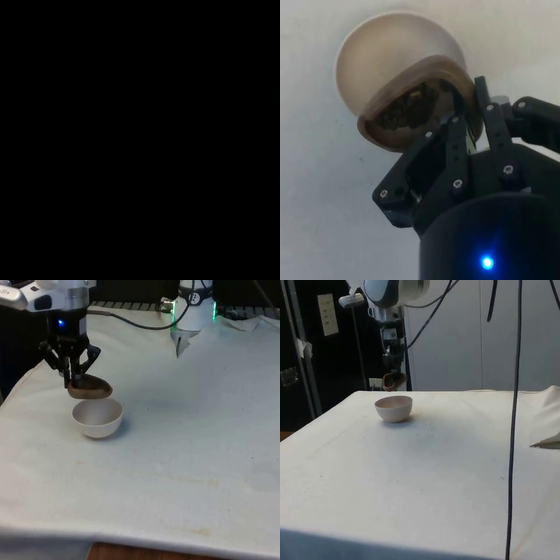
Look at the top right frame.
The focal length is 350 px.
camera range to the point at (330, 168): 45.1 centimetres.
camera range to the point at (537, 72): 37.4 centimetres.
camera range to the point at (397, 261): 55.6 centimetres.
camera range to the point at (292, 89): 38.8 centimetres.
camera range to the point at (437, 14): 33.8 centimetres.
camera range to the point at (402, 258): 55.0 centimetres.
